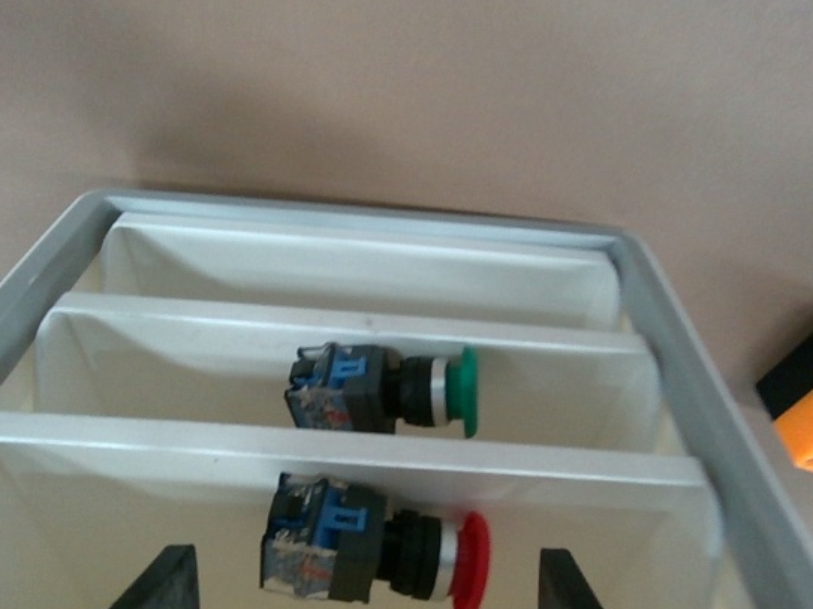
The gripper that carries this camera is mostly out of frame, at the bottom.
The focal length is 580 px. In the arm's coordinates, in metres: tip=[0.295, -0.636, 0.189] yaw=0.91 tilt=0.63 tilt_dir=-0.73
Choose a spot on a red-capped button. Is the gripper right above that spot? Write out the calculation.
Red-capped button: at (369, 539)
Where the gripper would land: (379, 465)
Error right in the picture ≈ -0.002 m
Error up in the picture ≈ -0.018 m
Picture right, in the arm's axes = (cos(yaw), sin(yaw)) = (cos(0.91), sin(0.91)) = (0.614, 0.790)
Picture up, in the arm's axes = (-sin(yaw), cos(yaw)) = (-0.790, 0.614)
Move = error right · picture right + error up · picture up = -0.002 · (0.614, 0.790) + (-0.018) · (-0.790, 0.614) = (0.013, -0.013) m
Target = tip + move = (0.295, -0.636) + (0.013, -0.013) = (0.308, -0.649) m
Distance to move = √(0.013² + (-0.013)²) = 0.018 m
Lined up (within 0.02 m)? 0.018 < 0.02, so yes
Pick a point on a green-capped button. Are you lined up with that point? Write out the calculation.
Green-capped button: at (379, 391)
Where the gripper would land: (379, 465)
Error right in the picture ≈ -0.003 m
Error up in the picture ≈ -0.007 m (as if seen from straight overhead; perspective puts the point's pixel above the landing spot)
Picture right, in the arm's axes = (cos(yaw), sin(yaw)) = (cos(0.91), sin(0.91)) = (0.614, 0.790)
Picture up, in the arm's axes = (-sin(yaw), cos(yaw)) = (-0.790, 0.614)
Move = error right · picture right + error up · picture up = -0.003 · (0.614, 0.790) + (-0.007) · (-0.790, 0.614) = (0.004, -0.007) m
Target = tip + move = (0.295, -0.636) + (0.004, -0.007) = (0.299, -0.643) m
Distance to move = √(0.004² + (-0.007)²) = 0.008 m
Lined up (within 0.02 m)? 0.008 < 0.02, so yes
